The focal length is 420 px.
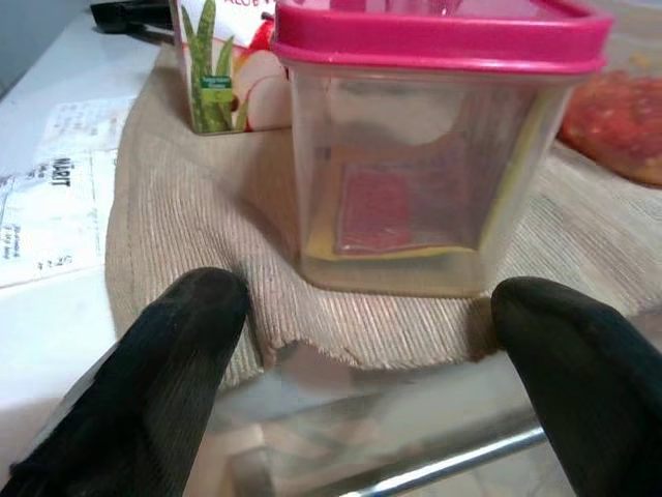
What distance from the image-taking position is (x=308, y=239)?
0.105 m

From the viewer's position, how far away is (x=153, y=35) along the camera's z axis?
347 mm

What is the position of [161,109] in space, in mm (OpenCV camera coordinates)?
(-87, -71, 212)

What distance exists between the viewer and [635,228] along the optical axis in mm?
136

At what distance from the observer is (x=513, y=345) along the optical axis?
0.092m

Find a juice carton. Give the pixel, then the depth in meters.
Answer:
(223, 66), 0.168 meters

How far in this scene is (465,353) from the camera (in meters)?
0.096

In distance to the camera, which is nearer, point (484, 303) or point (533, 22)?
point (533, 22)

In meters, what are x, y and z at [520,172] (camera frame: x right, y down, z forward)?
(0.041, -0.017, 0.092)

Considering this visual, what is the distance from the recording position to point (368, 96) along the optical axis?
81mm

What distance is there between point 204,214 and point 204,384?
0.231 feet

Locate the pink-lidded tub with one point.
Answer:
(433,155)

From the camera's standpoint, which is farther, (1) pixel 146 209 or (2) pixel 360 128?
(1) pixel 146 209

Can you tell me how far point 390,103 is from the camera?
0.081 metres

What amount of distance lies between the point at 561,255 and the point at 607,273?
0.013 meters

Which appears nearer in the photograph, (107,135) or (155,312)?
(155,312)

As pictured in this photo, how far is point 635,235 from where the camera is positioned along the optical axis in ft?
0.434

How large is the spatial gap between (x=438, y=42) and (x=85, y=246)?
0.114 metres
